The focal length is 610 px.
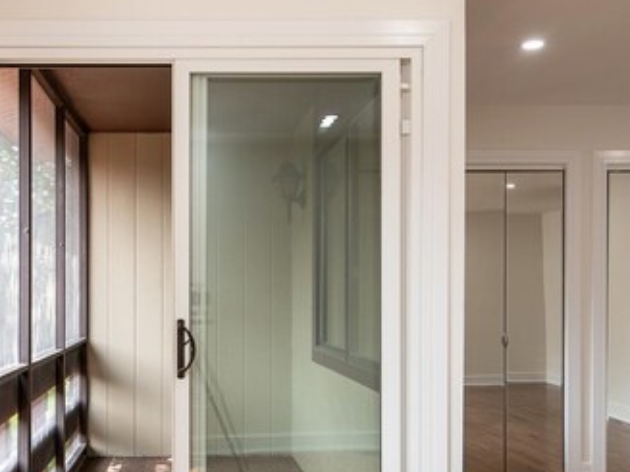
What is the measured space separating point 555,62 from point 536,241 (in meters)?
1.29

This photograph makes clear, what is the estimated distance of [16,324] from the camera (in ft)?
9.40

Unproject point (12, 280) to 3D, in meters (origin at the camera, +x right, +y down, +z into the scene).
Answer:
(-1.49, 0.21, 2.80)

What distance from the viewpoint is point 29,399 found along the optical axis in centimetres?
293

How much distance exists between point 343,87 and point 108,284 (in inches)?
118

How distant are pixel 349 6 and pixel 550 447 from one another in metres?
3.53

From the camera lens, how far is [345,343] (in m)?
2.30

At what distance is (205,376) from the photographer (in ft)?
7.04

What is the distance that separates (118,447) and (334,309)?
3.03 m

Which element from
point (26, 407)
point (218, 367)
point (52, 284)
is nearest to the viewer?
point (218, 367)

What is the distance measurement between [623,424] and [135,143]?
4.11m

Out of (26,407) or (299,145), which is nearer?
(299,145)

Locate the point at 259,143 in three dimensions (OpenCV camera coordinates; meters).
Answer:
(-0.21, -0.33, 2.26)

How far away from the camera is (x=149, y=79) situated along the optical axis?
3.64m

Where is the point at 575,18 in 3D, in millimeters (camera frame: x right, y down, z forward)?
(1180, -1004, 3248)

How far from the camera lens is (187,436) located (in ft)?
6.92

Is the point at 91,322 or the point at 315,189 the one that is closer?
the point at 315,189

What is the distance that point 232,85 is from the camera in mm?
2254

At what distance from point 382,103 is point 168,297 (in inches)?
114

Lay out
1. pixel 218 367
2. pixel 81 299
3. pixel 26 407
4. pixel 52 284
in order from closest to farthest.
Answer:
pixel 218 367 → pixel 26 407 → pixel 52 284 → pixel 81 299

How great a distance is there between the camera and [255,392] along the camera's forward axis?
7.17 ft

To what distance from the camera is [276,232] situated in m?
2.25

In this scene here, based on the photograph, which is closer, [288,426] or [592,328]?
[288,426]
